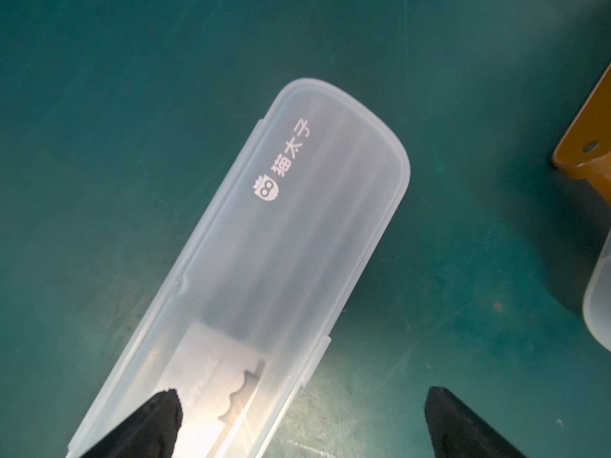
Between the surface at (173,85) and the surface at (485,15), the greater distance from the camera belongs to the surface at (485,15).
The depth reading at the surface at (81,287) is 4 inches.
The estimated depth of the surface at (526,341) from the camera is 6 inches.
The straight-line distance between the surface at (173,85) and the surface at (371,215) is 4 inches.
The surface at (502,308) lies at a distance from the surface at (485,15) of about 6 inches.
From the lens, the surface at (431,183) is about 6 inches away.
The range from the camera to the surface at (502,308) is 6 inches.
